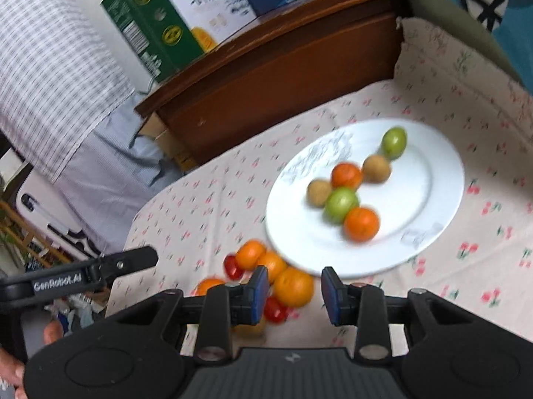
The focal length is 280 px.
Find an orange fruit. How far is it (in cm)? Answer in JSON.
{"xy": [362, 221], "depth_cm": 21.7}
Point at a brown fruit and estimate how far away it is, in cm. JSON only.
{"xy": [377, 166], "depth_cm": 25.0}
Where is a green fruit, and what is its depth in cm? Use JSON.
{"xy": [342, 200], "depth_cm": 24.0}
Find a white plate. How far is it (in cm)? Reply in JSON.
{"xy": [418, 201], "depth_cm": 22.7}
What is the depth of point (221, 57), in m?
0.354
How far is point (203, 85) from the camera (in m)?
0.402
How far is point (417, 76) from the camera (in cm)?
32.4
